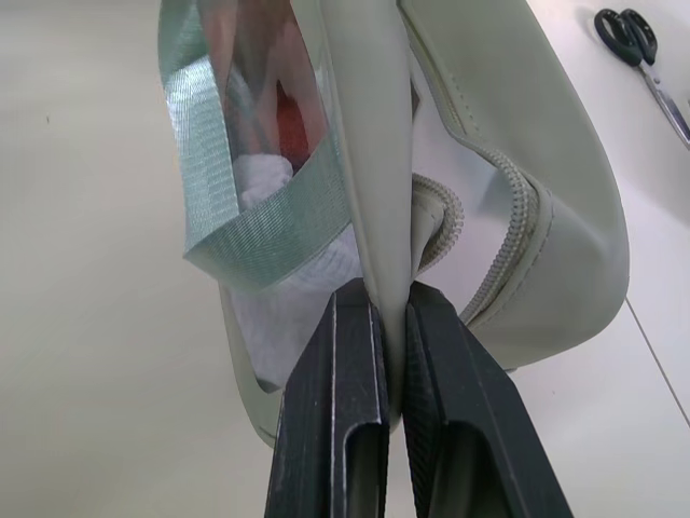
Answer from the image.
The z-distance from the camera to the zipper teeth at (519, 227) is 9.0cm.
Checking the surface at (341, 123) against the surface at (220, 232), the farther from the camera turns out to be the surface at (220, 232).
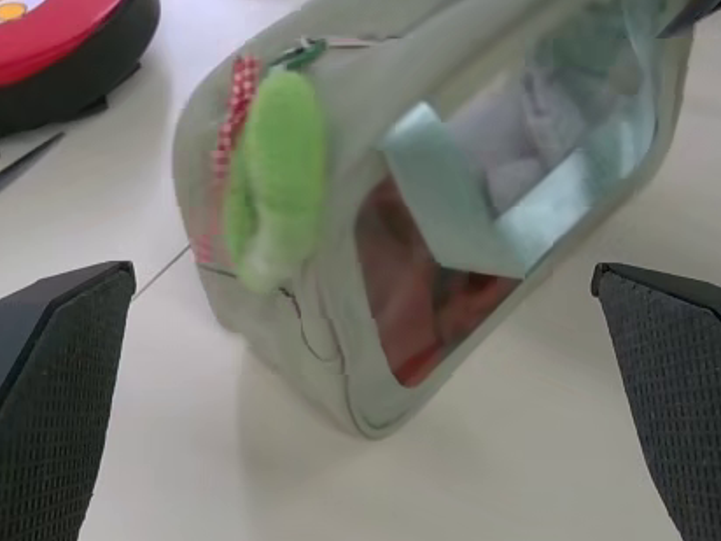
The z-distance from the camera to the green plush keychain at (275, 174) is 18.7cm.
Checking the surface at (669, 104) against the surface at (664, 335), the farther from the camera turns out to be the surface at (669, 104).
